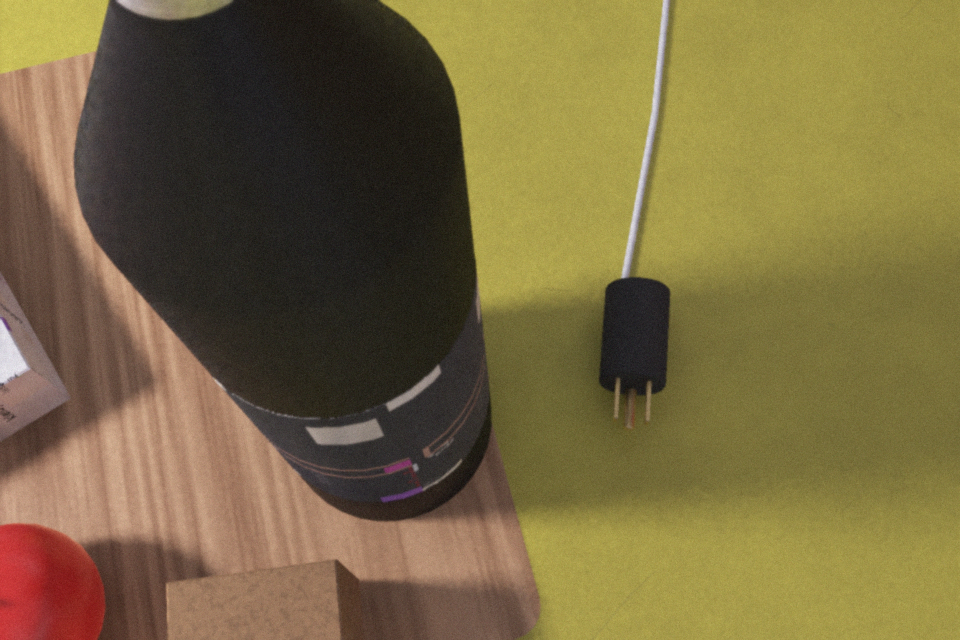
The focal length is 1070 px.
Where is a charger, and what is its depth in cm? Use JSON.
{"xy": [634, 343], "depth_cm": 43.4}
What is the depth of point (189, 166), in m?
0.202
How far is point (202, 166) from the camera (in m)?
0.201
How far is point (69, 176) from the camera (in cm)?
50.8
